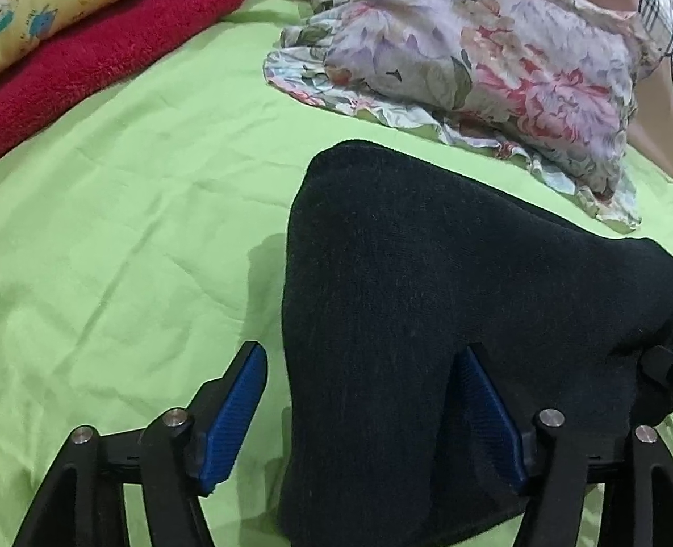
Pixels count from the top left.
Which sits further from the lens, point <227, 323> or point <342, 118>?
point <342, 118>

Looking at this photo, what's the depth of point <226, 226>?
around 19.2 centimetres

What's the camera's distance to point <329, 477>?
around 8.7 centimetres

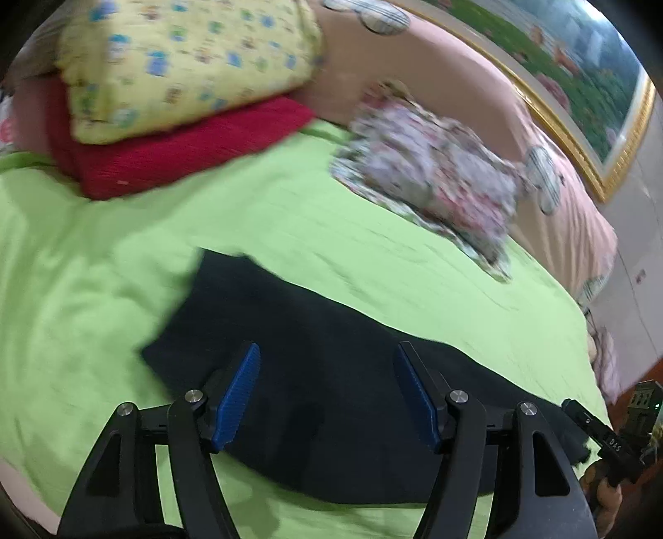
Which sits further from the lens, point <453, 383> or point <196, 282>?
point <453, 383>

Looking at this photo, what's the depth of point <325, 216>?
around 34.2 centimetres

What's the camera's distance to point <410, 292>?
around 31.8 centimetres

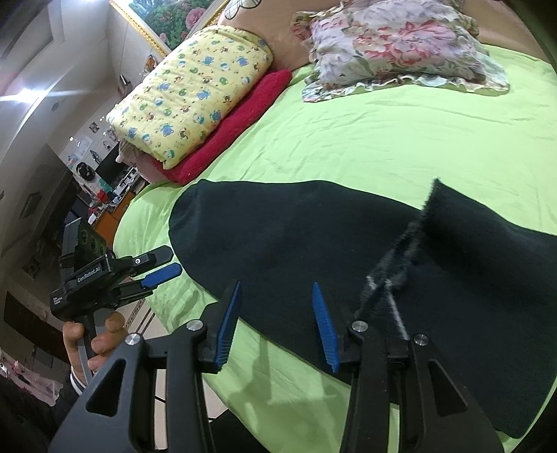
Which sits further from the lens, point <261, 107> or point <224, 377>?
point <261, 107>

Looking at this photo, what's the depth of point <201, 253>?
around 27.0 centimetres

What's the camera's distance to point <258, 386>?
around 15.5 centimetres

